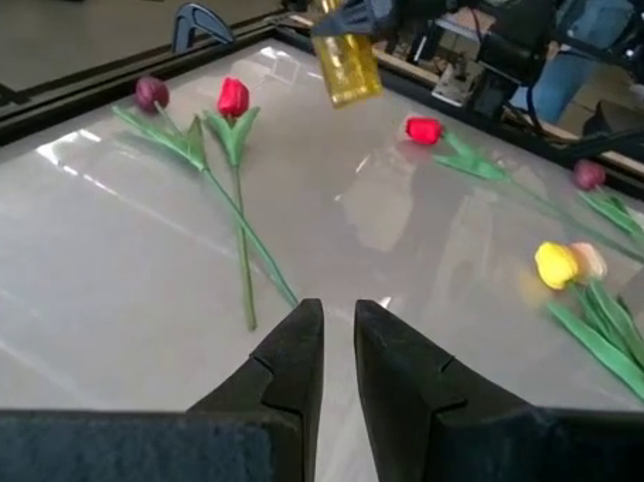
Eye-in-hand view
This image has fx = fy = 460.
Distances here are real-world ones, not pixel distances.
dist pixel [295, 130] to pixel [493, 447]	51.2 cm
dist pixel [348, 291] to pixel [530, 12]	49.9 cm
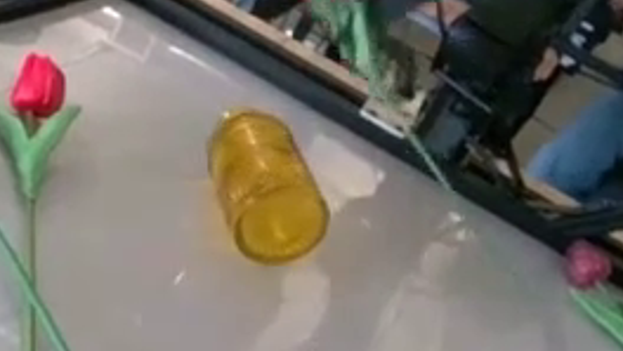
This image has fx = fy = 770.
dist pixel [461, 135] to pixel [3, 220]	46.4 cm
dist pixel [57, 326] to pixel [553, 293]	45.0 cm
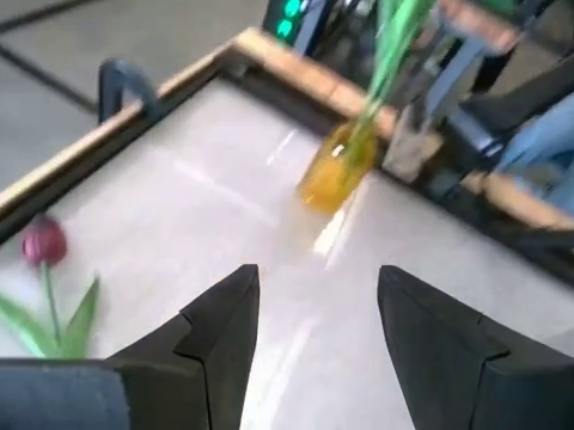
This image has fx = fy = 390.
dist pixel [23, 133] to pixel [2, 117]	10.7 cm
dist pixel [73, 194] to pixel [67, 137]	130.2 cm
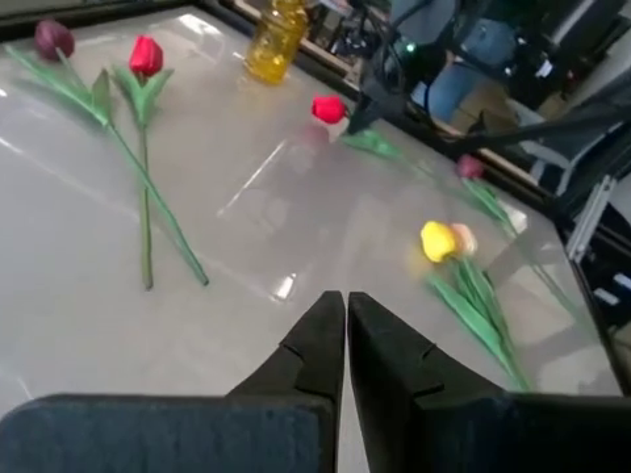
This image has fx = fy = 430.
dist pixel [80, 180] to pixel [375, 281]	26.0 cm
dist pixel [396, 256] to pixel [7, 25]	44.0 cm
